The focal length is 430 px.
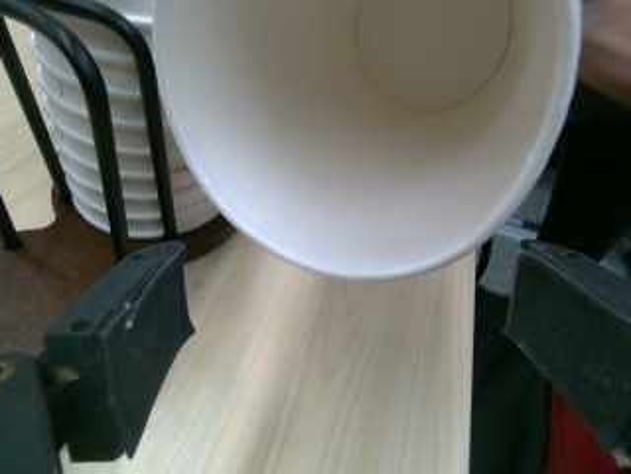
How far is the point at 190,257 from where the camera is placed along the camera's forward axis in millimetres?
231

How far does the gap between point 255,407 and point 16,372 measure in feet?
0.470

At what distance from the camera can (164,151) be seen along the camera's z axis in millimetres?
182

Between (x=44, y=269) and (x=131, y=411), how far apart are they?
16.0 cm

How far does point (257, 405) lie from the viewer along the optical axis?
0.625ft

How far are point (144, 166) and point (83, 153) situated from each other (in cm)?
2.8

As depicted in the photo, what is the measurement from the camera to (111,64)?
155 mm

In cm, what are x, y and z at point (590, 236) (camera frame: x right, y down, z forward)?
(27.4, -0.1, 42.9)

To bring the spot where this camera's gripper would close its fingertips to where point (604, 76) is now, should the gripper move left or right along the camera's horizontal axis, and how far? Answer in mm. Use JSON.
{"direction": "right", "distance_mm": 180}

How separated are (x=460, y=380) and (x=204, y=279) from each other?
0.474ft

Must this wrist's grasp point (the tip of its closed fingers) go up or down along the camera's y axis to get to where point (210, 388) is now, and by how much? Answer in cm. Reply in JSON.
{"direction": "down", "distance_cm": 6.0}

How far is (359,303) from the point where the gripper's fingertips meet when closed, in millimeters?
132

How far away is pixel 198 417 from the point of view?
0.182 metres

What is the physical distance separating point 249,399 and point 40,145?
15.6cm

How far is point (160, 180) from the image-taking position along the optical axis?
7.53 inches

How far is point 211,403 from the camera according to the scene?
186 mm

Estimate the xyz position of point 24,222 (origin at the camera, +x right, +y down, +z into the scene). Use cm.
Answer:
(-15.8, -0.8, 22.9)

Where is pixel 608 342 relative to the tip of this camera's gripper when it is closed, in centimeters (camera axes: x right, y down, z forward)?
(4.1, 1.0, -4.2)

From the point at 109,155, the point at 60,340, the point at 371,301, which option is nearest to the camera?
the point at 60,340

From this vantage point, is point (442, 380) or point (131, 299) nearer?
point (131, 299)

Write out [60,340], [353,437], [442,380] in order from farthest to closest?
[442,380]
[353,437]
[60,340]

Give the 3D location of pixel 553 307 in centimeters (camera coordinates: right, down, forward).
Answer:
(4.7, 1.4, 8.5)

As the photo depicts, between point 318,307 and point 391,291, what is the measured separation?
48 mm

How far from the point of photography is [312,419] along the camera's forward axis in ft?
0.629

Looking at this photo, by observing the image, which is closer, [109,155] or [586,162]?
[109,155]

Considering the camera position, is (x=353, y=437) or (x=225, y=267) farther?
(x=225, y=267)

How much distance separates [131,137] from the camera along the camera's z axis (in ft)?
0.587
